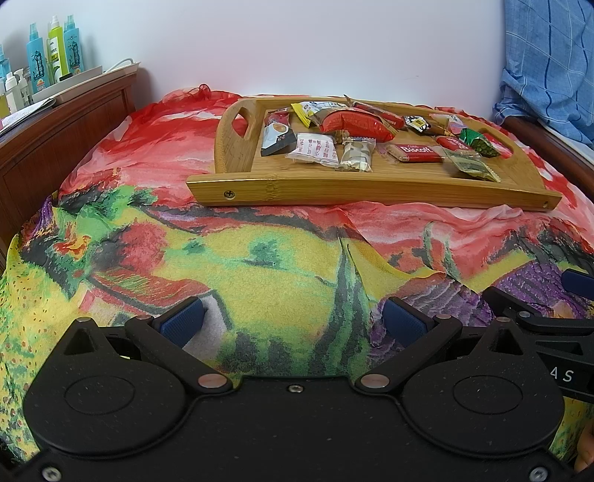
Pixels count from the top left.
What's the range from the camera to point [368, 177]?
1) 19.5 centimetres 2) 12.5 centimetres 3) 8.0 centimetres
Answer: 1
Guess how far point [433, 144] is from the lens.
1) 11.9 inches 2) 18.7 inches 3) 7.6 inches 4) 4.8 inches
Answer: 1
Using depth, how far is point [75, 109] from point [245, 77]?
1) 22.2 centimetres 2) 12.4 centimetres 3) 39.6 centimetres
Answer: 3
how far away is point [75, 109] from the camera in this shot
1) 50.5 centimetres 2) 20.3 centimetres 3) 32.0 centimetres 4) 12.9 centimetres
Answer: 3
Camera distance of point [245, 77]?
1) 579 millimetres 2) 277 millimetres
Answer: 1
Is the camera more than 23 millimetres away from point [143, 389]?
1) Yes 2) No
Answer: 1
